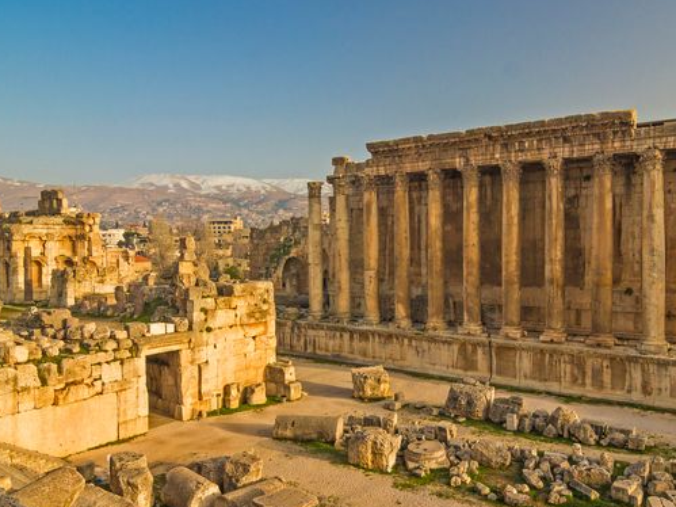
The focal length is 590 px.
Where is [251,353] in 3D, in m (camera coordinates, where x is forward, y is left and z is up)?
(19.37, 2.75, -3.22)

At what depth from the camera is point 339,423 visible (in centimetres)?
1496

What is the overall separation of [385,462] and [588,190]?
46.5ft

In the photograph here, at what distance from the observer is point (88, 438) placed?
14.7 meters

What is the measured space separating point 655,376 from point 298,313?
54.3ft

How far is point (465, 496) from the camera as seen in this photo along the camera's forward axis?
1149cm

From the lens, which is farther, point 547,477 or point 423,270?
point 423,270

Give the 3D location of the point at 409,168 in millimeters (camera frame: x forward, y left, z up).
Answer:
(25282, -3111, 3630)

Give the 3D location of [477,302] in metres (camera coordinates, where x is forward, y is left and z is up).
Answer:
(23.21, -5.60, -1.98)

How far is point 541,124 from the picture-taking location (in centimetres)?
2149

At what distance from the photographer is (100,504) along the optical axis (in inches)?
357

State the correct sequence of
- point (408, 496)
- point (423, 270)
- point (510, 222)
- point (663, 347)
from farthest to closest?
point (423, 270)
point (510, 222)
point (663, 347)
point (408, 496)

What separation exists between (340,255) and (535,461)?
16.2m

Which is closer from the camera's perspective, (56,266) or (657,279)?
(657,279)

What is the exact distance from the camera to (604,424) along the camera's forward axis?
1479cm

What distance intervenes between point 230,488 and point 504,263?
1425cm

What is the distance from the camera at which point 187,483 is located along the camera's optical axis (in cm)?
1140

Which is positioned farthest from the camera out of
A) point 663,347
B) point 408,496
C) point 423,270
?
point 423,270

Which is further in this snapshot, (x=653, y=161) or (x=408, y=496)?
(x=653, y=161)

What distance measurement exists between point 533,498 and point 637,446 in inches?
171

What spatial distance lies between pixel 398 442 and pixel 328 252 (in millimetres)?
20633

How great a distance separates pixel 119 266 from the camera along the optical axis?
33.2 meters

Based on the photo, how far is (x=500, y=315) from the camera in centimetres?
2407
